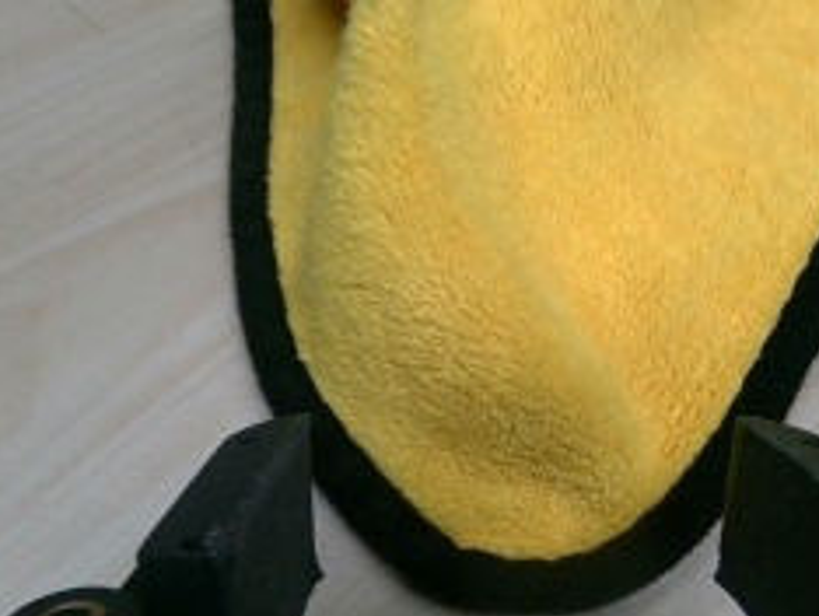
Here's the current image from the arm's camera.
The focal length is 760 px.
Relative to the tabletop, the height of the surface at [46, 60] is 0.00 meters.
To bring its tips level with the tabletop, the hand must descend 0.02 meters.
